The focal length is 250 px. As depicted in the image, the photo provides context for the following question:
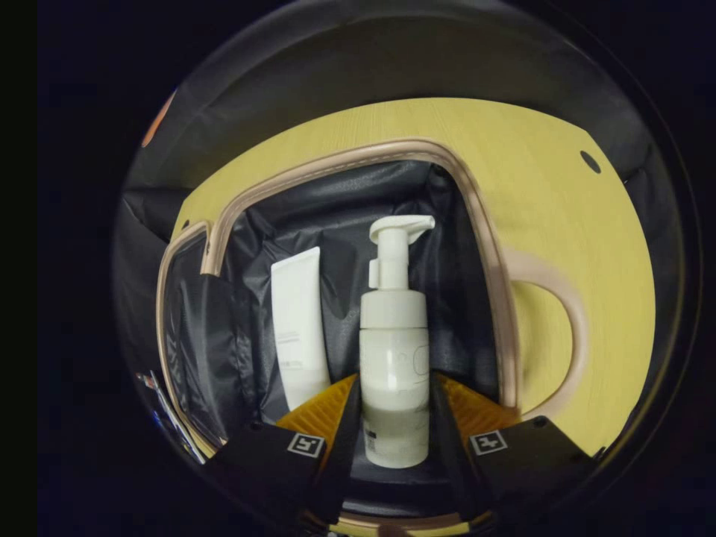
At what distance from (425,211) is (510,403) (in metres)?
0.161

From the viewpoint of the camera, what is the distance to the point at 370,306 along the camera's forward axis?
0.407ft

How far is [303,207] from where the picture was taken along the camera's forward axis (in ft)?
0.661

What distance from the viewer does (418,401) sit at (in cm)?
10.2

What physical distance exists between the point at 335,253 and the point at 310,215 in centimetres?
4.5

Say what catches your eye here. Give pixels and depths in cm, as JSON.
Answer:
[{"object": "white pump bottle", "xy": [393, 350], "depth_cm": 10.9}, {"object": "white tube", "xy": [297, 321], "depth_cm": 18.6}, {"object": "suitcase", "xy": [486, 247], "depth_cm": 11.4}]

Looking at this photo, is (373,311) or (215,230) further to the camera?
(215,230)

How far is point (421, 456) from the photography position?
0.312 ft

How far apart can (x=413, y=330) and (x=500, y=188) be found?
0.246m

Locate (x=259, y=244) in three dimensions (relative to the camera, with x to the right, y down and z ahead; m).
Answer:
(-0.097, -0.028, 0.225)

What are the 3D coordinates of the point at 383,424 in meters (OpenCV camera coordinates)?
(0.011, 0.090, 0.101)

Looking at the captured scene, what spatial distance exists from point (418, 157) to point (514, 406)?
0.612ft

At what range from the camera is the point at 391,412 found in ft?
0.329

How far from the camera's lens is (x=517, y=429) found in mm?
54

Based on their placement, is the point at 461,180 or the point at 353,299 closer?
the point at 461,180

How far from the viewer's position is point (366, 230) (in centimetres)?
20.2

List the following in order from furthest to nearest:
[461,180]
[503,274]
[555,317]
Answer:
[555,317], [461,180], [503,274]

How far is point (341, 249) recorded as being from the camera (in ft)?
0.666
